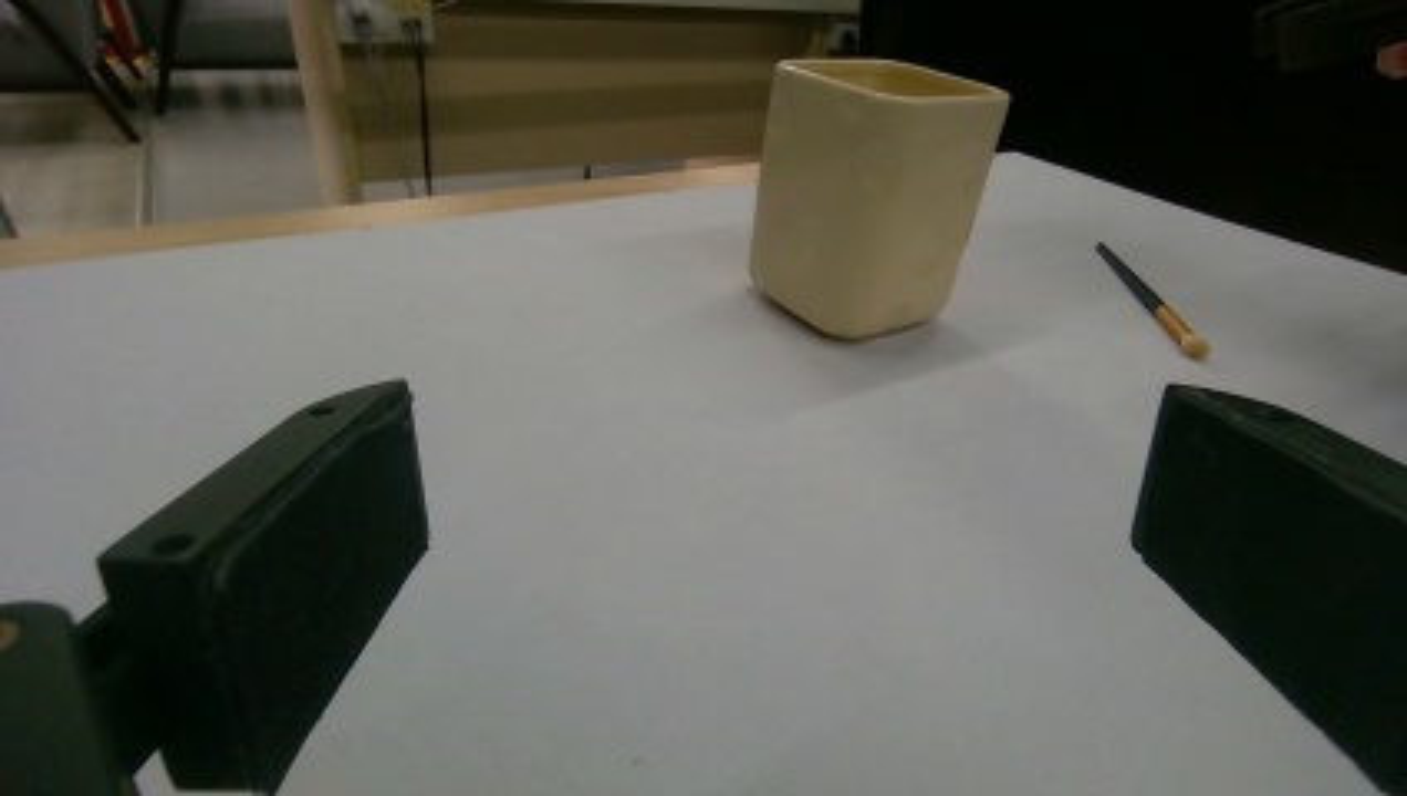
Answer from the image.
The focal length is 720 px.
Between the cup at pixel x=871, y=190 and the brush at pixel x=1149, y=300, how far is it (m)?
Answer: It comes to 0.221m.
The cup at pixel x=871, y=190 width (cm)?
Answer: 10.2cm
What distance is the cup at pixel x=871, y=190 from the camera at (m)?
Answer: Around 0.294m.
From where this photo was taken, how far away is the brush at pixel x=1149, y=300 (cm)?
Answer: Somewhere near 40.9cm.
